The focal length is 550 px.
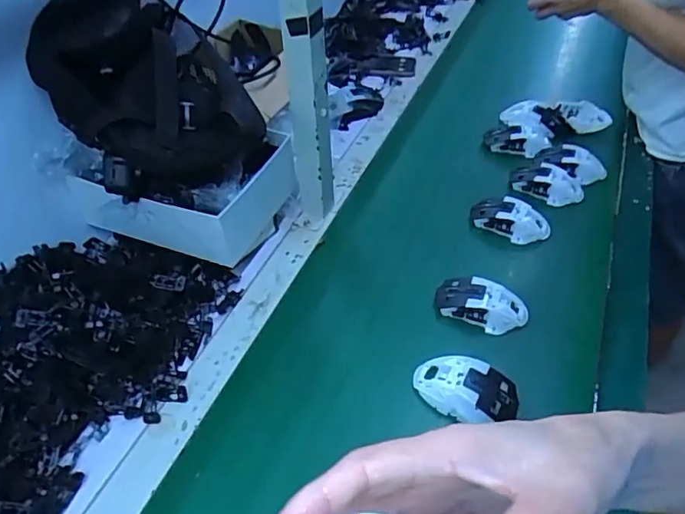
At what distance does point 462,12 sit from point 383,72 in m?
0.36

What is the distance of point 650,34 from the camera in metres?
0.80

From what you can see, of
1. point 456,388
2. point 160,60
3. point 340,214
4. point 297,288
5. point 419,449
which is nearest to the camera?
point 419,449

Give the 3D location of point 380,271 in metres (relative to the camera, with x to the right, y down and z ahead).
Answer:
(0.059, 0.021, 0.831)

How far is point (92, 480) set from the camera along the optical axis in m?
0.57

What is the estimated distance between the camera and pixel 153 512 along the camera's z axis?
1.796 feet

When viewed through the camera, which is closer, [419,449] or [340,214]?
[419,449]

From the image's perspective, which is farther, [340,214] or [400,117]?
[400,117]

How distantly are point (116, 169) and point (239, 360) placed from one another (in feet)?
0.84

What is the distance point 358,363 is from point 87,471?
1.034 feet

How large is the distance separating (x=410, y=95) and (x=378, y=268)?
0.41m

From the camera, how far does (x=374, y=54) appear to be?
1180 mm

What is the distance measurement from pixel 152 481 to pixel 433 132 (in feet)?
2.42

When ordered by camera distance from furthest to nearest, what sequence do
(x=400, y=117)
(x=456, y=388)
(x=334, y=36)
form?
(x=334, y=36), (x=400, y=117), (x=456, y=388)

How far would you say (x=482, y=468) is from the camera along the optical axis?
0.655 feet

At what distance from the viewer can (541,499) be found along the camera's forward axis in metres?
0.17

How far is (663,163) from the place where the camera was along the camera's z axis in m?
0.89

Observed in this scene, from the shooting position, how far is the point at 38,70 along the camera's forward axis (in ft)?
2.04

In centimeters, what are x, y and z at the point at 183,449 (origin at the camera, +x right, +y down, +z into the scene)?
(-16.9, 20.5, 60.0)

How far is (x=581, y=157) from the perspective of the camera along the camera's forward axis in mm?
848

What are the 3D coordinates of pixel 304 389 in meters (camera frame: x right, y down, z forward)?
(-0.045, 0.158, 0.663)

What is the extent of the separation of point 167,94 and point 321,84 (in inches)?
7.13

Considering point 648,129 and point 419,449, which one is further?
point 648,129
